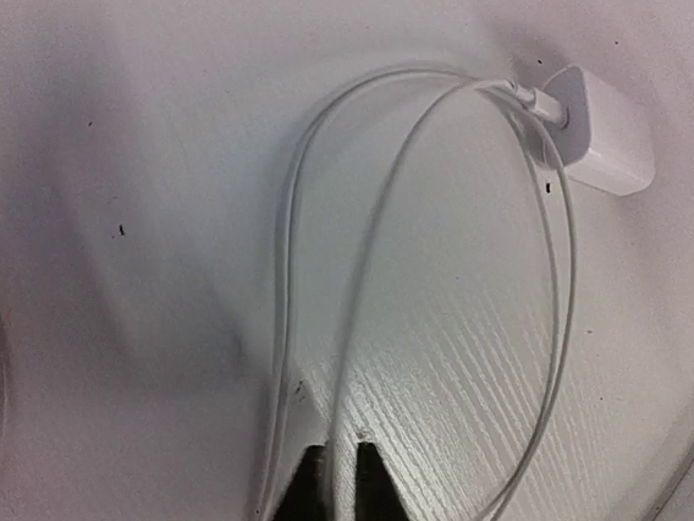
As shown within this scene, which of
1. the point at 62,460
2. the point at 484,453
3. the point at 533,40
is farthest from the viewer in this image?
the point at 533,40

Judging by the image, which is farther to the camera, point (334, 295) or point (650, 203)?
point (650, 203)

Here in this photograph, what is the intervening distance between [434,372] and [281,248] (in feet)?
0.20

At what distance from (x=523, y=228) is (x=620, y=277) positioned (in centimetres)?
6.0

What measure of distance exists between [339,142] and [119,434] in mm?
110

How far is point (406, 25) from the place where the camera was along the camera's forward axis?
0.456 feet

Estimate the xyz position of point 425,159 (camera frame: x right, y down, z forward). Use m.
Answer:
(0.026, -0.033, 0.134)

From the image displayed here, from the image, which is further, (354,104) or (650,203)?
(650,203)

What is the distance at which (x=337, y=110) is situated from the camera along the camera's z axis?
0.13 metres

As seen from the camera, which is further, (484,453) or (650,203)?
(650,203)

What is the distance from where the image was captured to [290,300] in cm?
11.8

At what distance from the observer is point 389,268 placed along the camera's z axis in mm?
127

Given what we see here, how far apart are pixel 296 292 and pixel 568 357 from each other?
0.11 meters

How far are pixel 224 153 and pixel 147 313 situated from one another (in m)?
0.05

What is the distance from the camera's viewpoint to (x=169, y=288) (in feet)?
0.36

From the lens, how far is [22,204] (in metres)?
0.10

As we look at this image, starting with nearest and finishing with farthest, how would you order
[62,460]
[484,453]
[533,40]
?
[62,460] → [484,453] → [533,40]

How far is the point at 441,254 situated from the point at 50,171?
12.6cm

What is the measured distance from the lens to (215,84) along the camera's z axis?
11.8cm

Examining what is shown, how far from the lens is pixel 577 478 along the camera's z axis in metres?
0.14

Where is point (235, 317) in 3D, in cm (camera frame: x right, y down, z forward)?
(-3.1, 1.6, 11.3)

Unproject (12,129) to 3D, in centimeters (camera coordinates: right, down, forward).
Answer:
(-10.6, -4.1, 9.8)

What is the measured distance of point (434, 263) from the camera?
13.1cm
